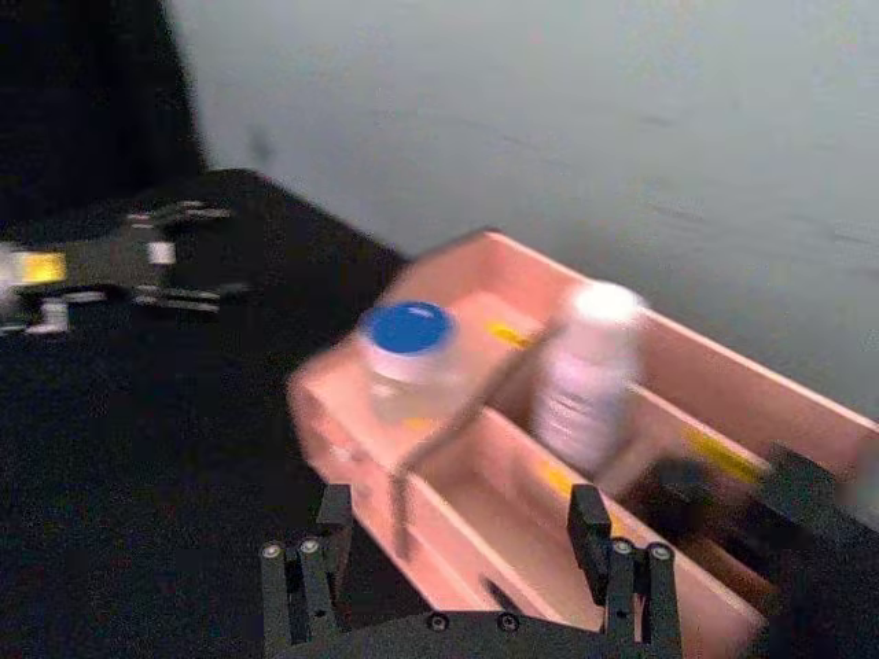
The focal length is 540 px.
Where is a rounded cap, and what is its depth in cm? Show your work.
Location: (407, 337)
Edges: (360, 334), (449, 346)
Apparent size = √((449 − 360)² + (346 − 334)²) = 90 px
True size ≈ 5.2 cm
Distance from the camera = focal length × true size ÷ apparent size = 540 × 5.2 ÷ 90 = 31.2 cm
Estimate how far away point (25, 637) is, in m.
0.317
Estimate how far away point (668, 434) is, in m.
0.293
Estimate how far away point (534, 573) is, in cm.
30.1
